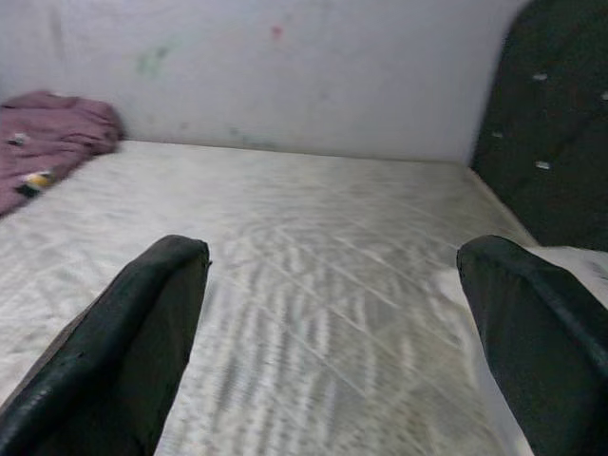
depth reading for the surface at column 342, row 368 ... 57.3 cm
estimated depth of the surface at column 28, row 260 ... 75.5 cm
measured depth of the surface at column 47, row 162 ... 108.6 cm
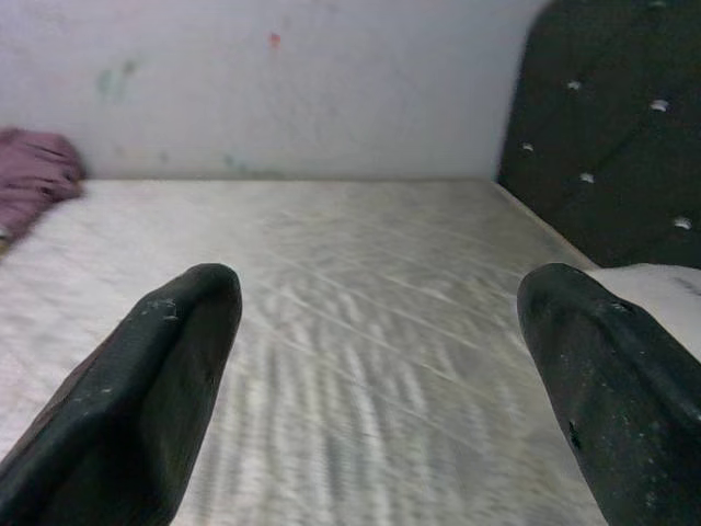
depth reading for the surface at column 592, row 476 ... 7.5 cm
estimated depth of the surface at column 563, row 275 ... 9.1 cm
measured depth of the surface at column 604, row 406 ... 7.1 cm
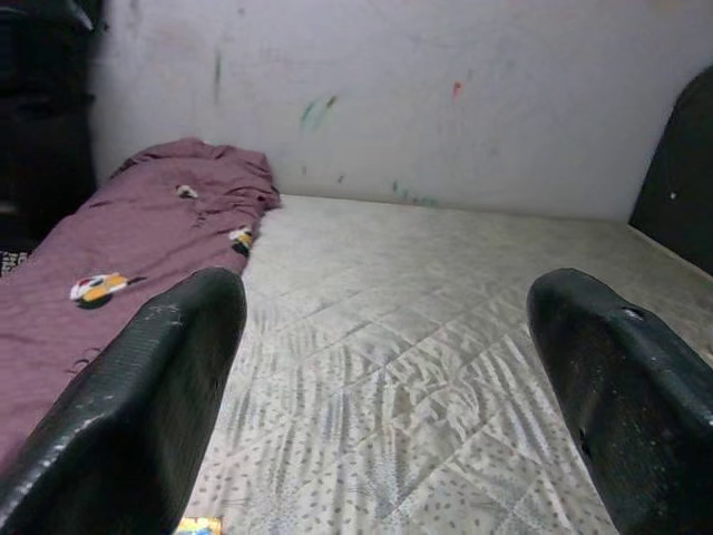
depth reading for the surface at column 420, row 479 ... 56.0 cm
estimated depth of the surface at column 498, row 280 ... 107.8 cm
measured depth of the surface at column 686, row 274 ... 123.2 cm
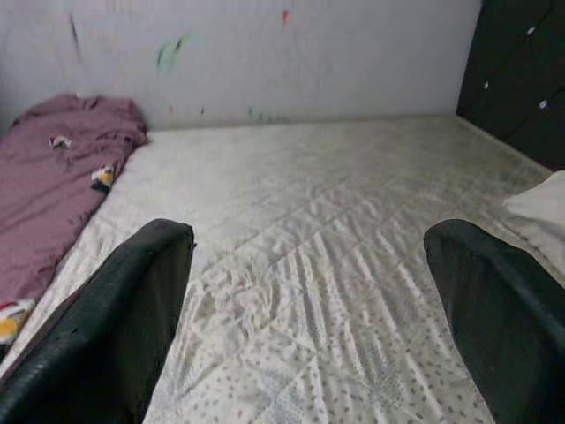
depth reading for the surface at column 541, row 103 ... 103.9 cm
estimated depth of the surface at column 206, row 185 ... 99.9 cm
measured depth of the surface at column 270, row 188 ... 97.5 cm
